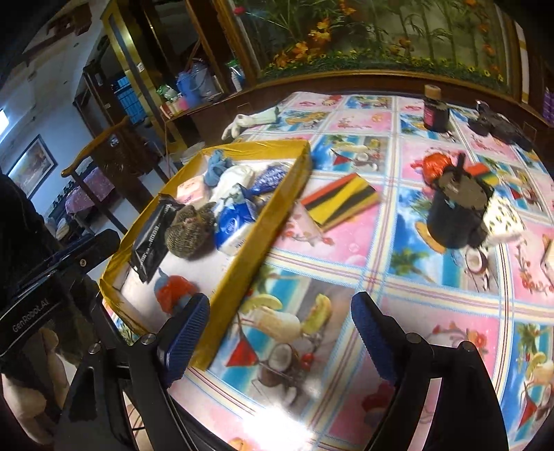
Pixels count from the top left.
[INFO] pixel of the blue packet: [230, 220]
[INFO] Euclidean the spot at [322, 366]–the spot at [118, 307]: 243 millimetres
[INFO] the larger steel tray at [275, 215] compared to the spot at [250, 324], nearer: not in view
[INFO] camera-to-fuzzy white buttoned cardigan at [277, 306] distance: not visible
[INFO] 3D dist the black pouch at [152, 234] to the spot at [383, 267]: 307 millimetres
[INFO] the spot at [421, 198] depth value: 231 millimetres
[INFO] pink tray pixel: not in the image
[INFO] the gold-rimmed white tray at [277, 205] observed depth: 255 millimetres
